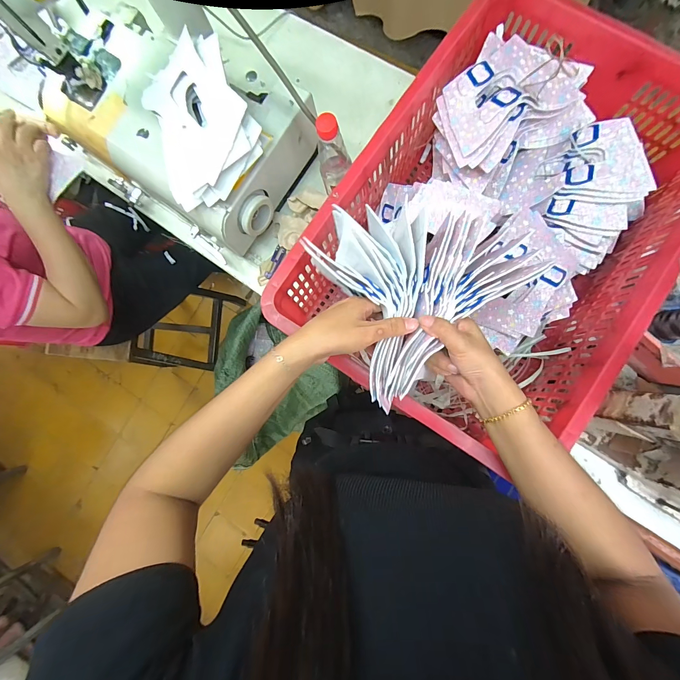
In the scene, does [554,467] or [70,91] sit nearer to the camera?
[554,467]

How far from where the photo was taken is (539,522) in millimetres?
215

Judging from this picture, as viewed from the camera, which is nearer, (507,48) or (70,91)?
(507,48)

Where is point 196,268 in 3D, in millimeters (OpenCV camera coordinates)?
(-401, -199, 886)

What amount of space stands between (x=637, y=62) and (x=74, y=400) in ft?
7.036

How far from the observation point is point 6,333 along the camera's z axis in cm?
61.3

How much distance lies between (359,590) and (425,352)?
0.737 ft

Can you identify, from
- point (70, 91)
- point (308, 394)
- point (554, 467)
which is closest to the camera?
point (554, 467)

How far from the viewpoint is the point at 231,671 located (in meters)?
0.155

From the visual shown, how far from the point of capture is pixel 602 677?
0.149m

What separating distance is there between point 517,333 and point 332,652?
0.441m

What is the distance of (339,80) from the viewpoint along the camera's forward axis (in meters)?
0.653

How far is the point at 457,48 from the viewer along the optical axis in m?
0.457

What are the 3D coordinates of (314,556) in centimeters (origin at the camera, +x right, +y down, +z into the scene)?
(-1.6, 13.6, 19.9)

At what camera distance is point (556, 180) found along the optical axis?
486 mm

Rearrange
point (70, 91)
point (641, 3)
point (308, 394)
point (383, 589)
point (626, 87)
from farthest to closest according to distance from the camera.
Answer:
point (641, 3)
point (308, 394)
point (70, 91)
point (626, 87)
point (383, 589)

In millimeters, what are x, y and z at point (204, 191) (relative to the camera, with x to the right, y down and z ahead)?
(-206, -226, 484)

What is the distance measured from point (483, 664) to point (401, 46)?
1.948 m

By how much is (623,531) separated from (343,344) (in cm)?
30.8

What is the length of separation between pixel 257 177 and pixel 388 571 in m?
0.560

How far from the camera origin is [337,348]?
321mm

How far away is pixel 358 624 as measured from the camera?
17.1cm

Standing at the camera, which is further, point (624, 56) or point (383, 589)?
point (624, 56)
